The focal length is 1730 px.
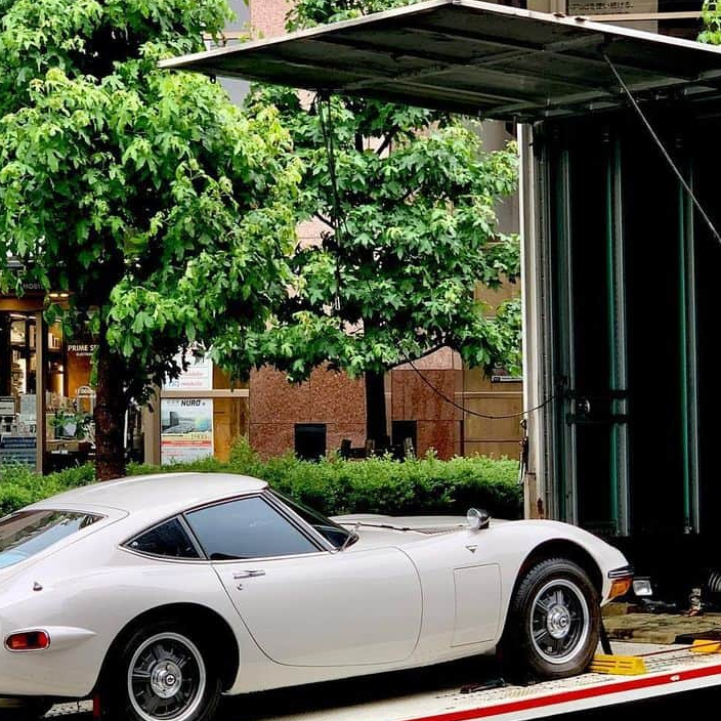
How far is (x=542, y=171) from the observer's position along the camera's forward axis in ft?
37.4

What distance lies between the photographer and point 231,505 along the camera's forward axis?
8.69m

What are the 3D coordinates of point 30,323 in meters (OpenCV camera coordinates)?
(-4.66, -0.53, 24.32)

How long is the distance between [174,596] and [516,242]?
38.4ft

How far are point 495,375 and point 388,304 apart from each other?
5.61 metres

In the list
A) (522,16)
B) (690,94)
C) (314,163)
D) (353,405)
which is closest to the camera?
(522,16)

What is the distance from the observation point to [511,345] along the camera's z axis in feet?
63.5

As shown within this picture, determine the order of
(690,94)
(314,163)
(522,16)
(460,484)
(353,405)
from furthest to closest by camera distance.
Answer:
(353,405) → (314,163) → (460,484) → (690,94) → (522,16)

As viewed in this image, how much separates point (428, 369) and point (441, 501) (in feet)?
34.1

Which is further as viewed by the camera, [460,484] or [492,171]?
[492,171]

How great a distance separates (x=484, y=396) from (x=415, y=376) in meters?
1.43

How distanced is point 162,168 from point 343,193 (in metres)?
5.85

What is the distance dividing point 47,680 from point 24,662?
147 mm

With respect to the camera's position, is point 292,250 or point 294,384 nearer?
point 292,250

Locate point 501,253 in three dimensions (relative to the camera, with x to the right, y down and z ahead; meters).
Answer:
(1.55, -1.18, 19.24)

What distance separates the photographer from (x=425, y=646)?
8838 millimetres

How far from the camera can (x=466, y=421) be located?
2392 cm

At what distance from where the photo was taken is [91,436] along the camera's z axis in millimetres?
24160

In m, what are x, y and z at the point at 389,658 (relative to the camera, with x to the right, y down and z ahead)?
(0.15, 1.51, 8.72)

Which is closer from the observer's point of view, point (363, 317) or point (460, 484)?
point (460, 484)

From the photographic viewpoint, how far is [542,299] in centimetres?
1142

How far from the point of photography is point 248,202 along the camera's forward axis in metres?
13.7

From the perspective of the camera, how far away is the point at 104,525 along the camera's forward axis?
327 inches
